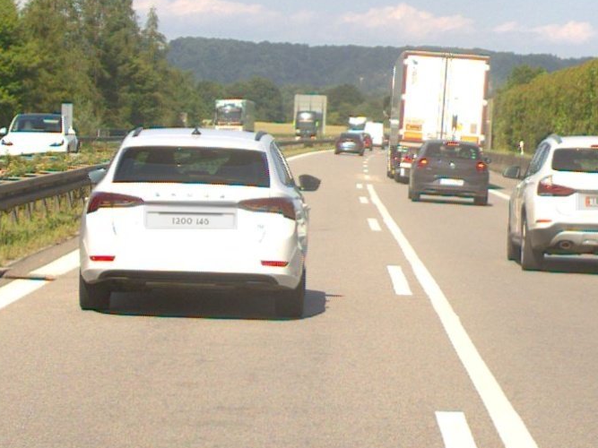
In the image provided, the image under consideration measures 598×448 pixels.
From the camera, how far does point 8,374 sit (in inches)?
703

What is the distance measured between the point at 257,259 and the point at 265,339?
0.59 meters

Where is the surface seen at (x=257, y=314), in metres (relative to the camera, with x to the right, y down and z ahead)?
(-0.29, 0.62, 21.53)

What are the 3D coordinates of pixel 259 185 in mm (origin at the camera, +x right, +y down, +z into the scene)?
(-274, -268, 21431)

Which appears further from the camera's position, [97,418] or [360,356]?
[360,356]

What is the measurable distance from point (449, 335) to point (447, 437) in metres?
7.28

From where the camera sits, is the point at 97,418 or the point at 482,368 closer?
the point at 97,418

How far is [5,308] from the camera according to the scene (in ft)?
76.7

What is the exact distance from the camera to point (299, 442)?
14.6 meters

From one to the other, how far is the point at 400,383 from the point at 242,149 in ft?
13.7

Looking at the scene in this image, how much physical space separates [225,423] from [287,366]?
3659 millimetres

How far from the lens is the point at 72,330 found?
21524 millimetres

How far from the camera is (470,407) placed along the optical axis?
1659 cm

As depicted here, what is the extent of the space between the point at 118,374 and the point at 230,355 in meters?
1.82

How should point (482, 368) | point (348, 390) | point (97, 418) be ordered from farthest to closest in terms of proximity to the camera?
point (482, 368)
point (348, 390)
point (97, 418)

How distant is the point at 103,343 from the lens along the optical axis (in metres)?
20.5

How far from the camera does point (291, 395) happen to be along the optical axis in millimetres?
17043

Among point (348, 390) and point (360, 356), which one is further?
point (360, 356)

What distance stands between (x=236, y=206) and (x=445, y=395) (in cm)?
449

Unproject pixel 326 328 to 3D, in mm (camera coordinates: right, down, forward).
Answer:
(205, 761, 22464)

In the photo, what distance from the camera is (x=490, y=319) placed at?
79.7 ft

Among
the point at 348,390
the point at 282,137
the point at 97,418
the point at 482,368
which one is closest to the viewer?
the point at 97,418

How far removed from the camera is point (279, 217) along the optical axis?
21505mm
